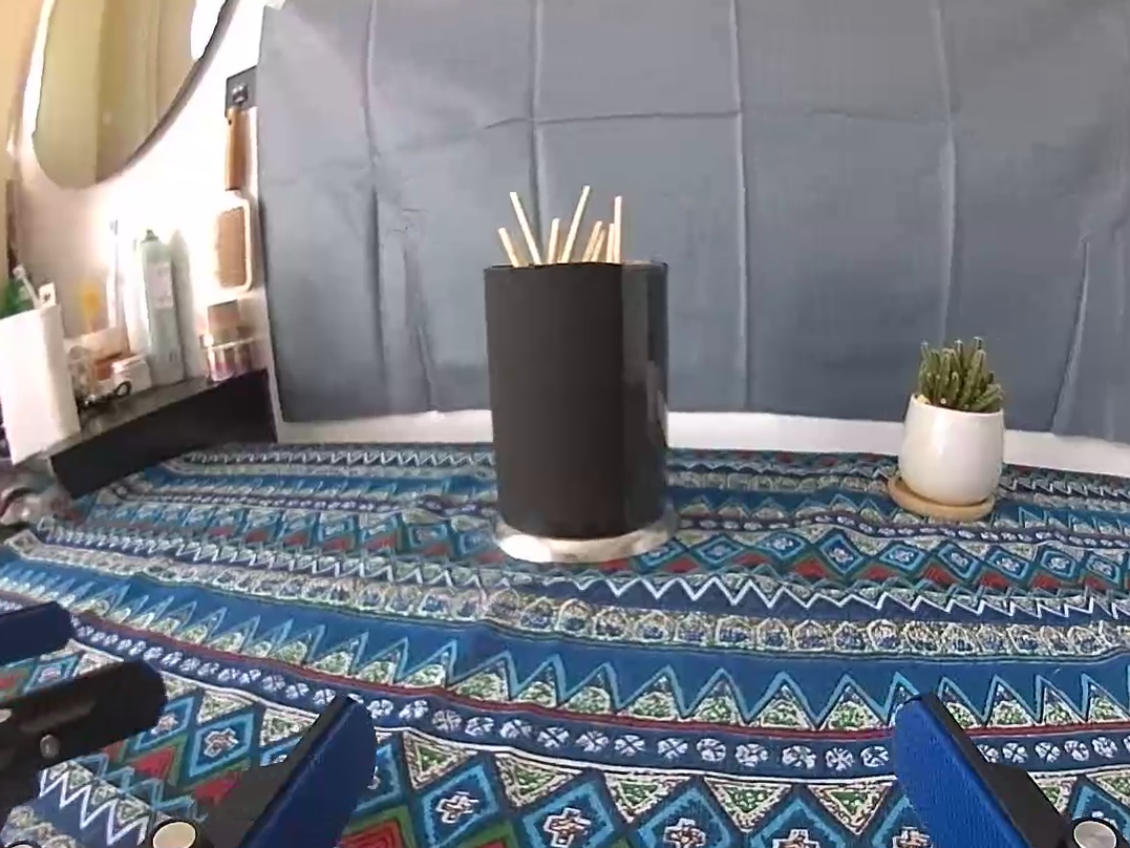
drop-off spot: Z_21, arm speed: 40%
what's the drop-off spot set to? it's Z_21
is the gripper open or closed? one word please open
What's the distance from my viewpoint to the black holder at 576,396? 13.2 inches
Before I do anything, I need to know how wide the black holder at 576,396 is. 3.9 inches
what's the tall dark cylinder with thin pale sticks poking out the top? it looks like a black holder with wooden sticks in it.
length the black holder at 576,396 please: 6.4 inches
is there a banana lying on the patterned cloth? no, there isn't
